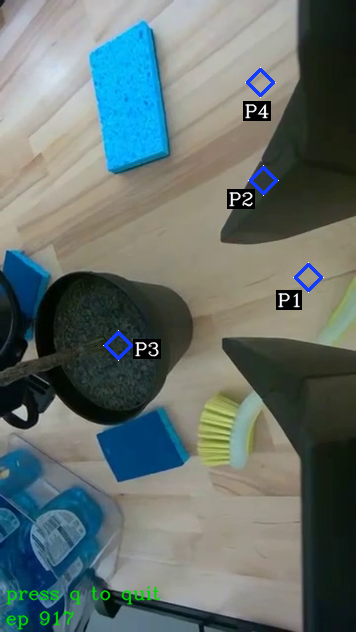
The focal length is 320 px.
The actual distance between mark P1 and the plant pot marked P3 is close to 159 mm.
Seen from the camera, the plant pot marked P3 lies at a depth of 250 mm.
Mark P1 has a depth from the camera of 253 mm.
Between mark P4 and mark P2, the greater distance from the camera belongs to mark P4.
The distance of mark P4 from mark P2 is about 228 mm.
